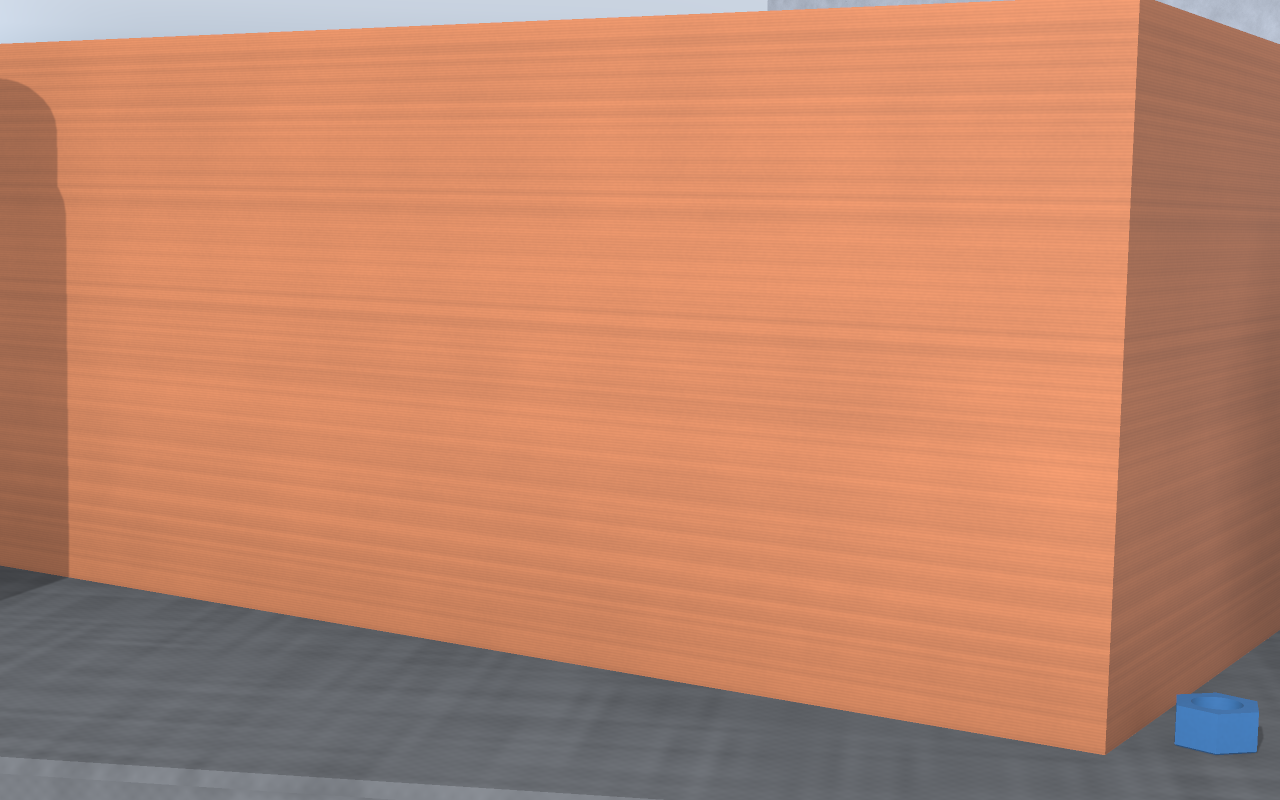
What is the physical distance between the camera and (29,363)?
43.2 cm

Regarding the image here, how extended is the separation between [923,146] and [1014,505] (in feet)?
0.200

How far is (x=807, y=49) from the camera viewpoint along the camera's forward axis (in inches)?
12.73

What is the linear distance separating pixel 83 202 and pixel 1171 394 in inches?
9.37

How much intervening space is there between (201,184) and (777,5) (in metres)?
5.753

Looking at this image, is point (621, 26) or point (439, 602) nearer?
point (621, 26)

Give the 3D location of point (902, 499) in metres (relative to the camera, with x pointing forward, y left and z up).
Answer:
(0.320, -0.044, -0.017)

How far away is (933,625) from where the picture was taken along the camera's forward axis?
0.319 meters

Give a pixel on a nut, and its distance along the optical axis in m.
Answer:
(1216, 723), 0.305 m

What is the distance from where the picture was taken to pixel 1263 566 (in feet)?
1.265

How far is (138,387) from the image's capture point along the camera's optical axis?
414 mm

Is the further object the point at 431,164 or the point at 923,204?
the point at 431,164

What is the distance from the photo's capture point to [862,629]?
0.326m

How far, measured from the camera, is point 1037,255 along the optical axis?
11.98 inches

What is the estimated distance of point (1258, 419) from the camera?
1.226 feet

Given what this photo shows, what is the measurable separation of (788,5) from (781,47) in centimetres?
576.9

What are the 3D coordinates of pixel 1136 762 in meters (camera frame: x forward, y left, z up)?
(0.301, -0.079, -0.057)

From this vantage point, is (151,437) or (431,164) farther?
(151,437)
